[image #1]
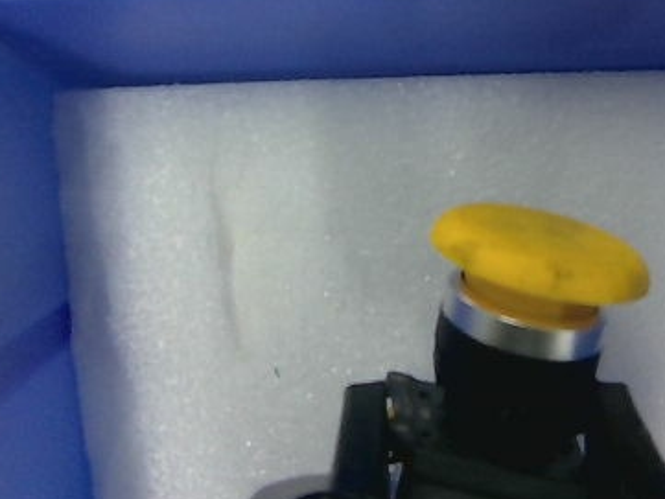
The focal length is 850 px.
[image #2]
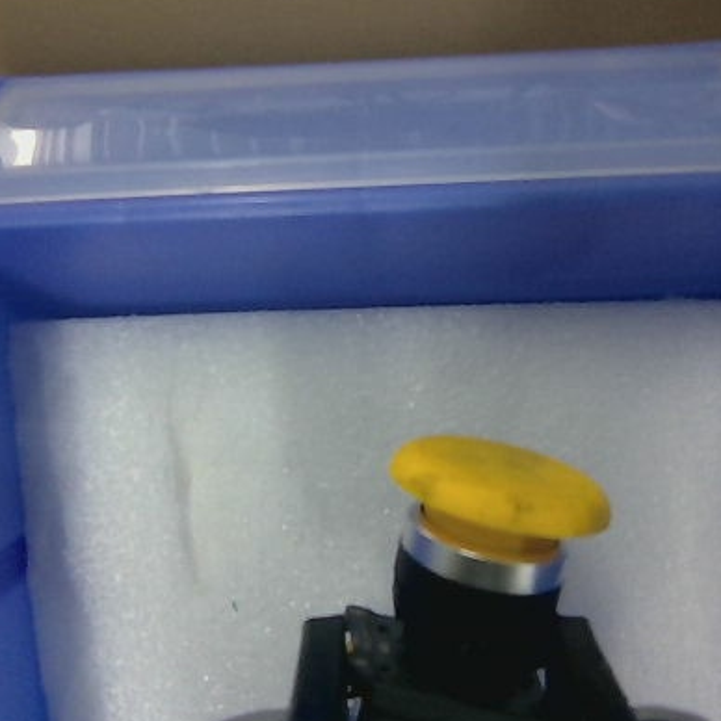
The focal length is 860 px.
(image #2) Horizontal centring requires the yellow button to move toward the left.
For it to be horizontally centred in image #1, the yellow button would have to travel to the left.
